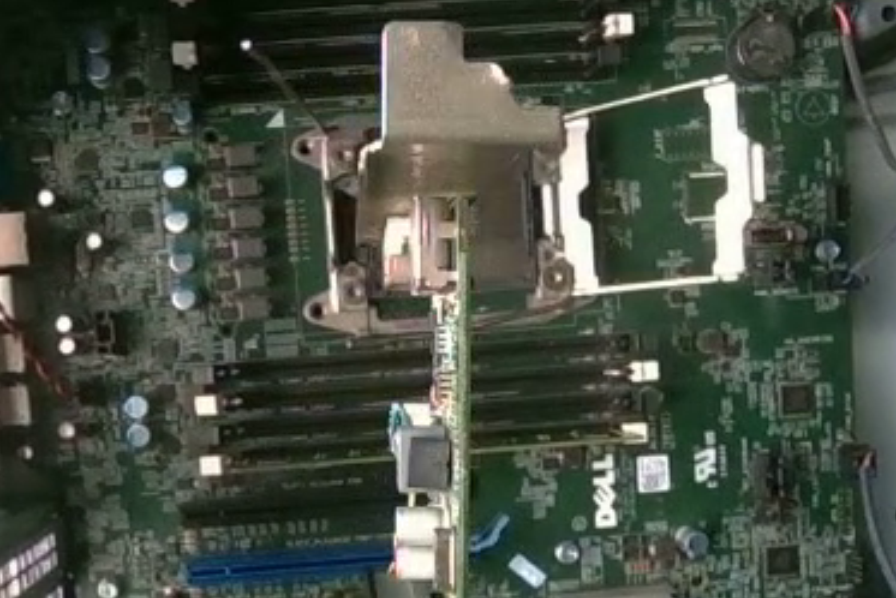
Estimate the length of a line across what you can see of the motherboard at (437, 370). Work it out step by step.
True size ≈ 27.7 cm
Endpoints: (60, 385), (848, 355)
Size in pixels = √((848 - 60)² + (385 - 355)²) = 789 px
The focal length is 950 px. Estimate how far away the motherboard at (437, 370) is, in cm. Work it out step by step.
Distance = focal length · true size / size in pixels = 950 · 27.7 / 789 = 33.4 cm
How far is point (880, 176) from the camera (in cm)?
33.8
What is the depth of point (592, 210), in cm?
32.4
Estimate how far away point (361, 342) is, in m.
0.332
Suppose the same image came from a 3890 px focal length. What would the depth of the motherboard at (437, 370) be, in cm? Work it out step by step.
Distance = focal length · true size / size in pixels = 3890 · 27.7 / 789 = 136.6 cm
